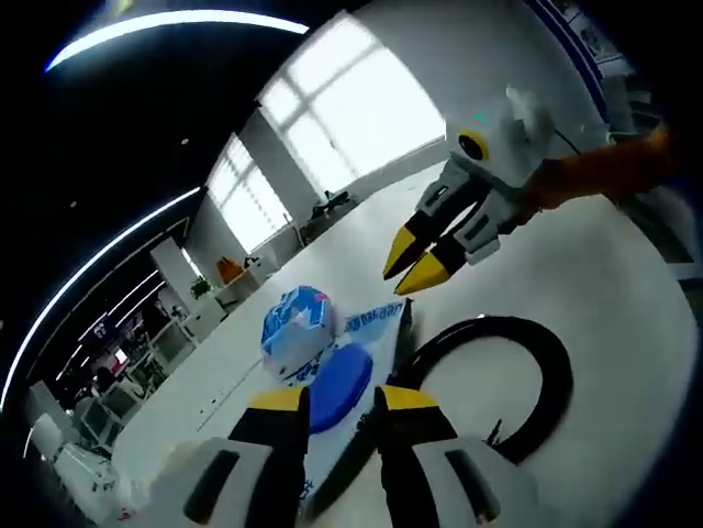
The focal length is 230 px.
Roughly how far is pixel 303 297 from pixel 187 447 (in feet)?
1.066

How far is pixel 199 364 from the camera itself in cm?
55.6

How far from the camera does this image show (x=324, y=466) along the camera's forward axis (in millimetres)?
122

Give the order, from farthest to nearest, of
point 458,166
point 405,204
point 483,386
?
point 405,204, point 458,166, point 483,386

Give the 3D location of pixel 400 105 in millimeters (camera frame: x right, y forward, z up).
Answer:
(489, 1715, 1641)

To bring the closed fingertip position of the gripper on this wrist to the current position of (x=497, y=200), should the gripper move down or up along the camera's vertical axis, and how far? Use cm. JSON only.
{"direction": "up", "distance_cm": 11.5}

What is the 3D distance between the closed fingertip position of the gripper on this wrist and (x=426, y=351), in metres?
0.091

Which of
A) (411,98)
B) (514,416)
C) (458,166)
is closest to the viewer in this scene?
(514,416)

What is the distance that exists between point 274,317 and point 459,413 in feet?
0.899

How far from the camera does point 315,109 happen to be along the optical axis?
6.872 feet

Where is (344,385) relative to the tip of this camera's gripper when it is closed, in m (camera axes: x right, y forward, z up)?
(-0.001, 0.060, -0.041)

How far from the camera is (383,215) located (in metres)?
0.874

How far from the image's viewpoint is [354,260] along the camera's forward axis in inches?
22.62

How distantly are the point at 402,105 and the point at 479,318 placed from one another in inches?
90.39

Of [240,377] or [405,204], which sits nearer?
[240,377]

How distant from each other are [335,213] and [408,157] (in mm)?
950

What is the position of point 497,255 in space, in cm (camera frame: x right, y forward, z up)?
(19.1, 25.5, 2.9)

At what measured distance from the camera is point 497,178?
13.6 cm

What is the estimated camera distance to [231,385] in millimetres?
344

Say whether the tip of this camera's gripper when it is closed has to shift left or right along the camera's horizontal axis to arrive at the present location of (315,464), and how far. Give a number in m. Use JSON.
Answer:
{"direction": "left", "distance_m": 0.021}

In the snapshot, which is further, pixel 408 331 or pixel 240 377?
pixel 240 377

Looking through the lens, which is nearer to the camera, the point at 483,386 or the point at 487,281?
the point at 483,386

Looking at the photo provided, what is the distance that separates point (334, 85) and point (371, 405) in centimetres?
271.8

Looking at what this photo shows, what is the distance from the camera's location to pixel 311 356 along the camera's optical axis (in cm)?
26.5

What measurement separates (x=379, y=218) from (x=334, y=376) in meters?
0.744

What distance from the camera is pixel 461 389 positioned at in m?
0.144

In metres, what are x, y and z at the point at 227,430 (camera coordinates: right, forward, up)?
(-0.163, 0.233, -0.205)
